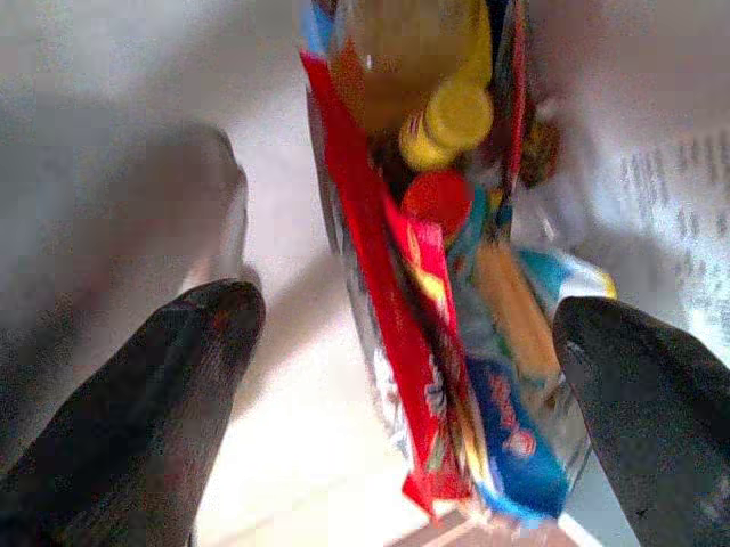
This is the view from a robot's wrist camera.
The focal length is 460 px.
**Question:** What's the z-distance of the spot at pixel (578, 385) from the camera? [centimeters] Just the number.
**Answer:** 9.3

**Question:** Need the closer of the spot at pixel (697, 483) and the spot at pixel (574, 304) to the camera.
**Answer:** spot at pixel (697, 483)

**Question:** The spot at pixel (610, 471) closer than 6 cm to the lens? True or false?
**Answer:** False

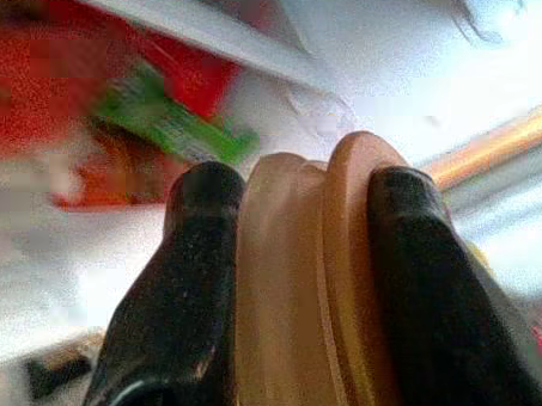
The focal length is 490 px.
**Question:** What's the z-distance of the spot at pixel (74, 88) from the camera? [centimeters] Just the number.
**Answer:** 36.0

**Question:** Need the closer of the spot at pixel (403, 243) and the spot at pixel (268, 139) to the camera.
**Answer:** spot at pixel (403, 243)

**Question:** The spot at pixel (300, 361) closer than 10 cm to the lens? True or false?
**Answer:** True

